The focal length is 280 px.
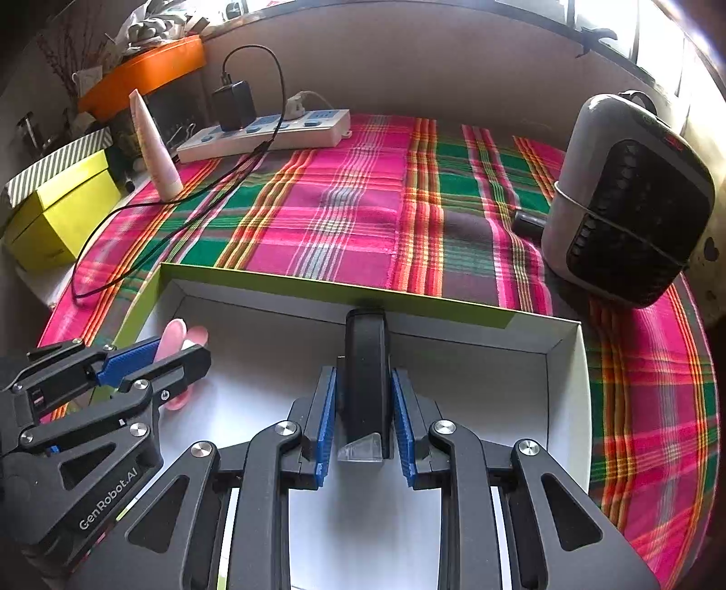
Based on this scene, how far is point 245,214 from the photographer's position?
216 millimetres

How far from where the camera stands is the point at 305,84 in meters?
0.37

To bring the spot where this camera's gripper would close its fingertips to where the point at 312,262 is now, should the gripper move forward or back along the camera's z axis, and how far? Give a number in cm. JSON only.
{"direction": "forward", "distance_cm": 4.9}

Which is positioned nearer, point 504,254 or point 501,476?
point 501,476

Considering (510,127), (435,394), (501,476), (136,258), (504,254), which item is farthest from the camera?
(510,127)

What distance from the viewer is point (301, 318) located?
0.15m

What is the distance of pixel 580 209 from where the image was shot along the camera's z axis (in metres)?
0.11

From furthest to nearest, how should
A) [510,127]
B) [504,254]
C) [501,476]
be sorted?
[510,127]
[504,254]
[501,476]

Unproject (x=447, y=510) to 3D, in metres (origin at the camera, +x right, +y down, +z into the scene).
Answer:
(0.021, 0.050, 0.051)

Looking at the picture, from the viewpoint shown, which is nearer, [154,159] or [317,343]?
[317,343]

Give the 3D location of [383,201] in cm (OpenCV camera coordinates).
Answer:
(1.8, -8.1, 21.1)

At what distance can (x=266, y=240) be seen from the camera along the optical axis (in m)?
0.20

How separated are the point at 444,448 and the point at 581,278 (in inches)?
5.90

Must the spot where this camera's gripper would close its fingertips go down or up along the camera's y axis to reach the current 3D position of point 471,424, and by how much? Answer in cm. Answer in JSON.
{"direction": "down", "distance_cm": 2.1}

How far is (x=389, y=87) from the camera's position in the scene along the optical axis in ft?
1.15

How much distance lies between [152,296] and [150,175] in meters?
0.20

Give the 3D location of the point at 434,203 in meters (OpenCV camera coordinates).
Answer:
(0.059, -0.082, 0.210)

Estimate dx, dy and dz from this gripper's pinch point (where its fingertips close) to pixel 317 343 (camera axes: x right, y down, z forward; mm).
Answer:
(-24, -16, 16)

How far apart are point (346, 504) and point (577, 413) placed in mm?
110

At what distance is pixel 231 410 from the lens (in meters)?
0.13

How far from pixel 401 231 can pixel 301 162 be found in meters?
0.15

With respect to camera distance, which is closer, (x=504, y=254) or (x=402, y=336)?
(x=402, y=336)

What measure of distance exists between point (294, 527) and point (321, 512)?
16 millimetres

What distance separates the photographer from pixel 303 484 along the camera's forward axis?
66 millimetres

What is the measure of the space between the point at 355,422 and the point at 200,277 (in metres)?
0.12

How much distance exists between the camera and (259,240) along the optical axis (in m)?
0.20

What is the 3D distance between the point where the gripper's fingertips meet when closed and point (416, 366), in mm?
28
